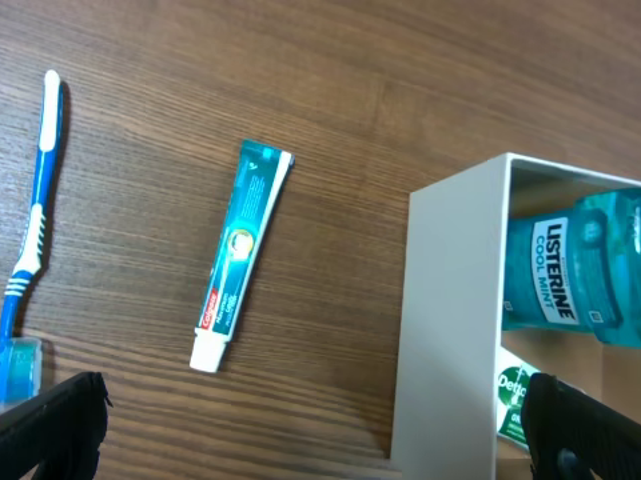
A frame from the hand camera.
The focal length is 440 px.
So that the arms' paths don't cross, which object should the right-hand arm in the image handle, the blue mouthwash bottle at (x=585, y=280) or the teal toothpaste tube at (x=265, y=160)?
The blue mouthwash bottle

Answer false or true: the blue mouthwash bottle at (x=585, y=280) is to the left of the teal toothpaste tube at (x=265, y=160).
False

